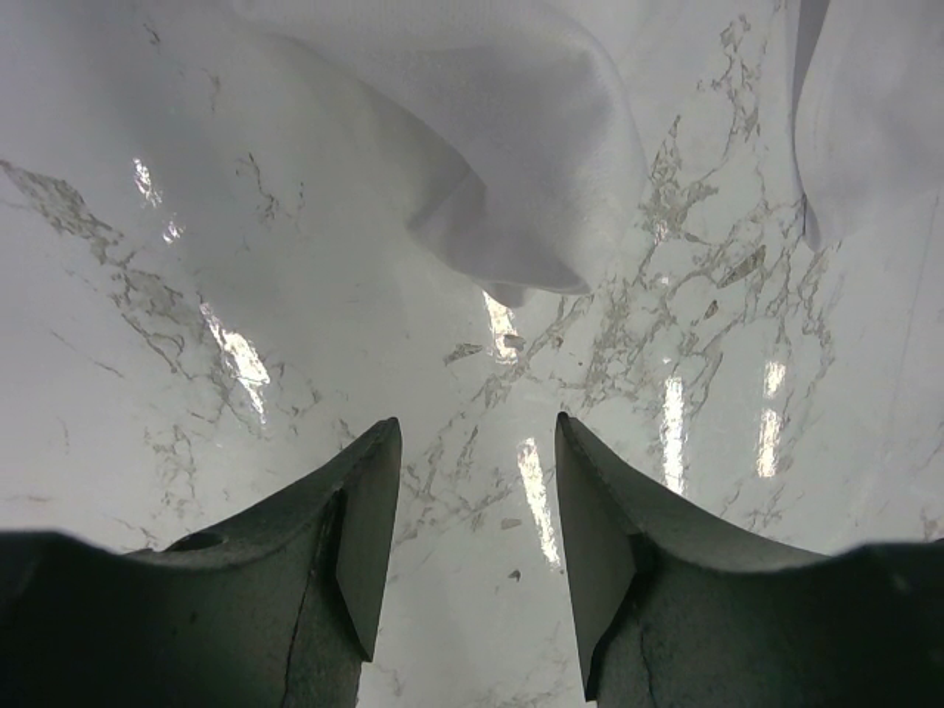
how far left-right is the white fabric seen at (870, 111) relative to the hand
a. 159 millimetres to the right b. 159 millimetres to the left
a.

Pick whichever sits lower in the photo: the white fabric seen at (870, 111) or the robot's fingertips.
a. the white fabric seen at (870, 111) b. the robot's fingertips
b.

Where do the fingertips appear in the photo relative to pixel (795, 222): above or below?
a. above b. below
b.

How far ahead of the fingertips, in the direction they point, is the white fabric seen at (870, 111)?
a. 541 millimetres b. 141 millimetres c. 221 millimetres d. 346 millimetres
b.

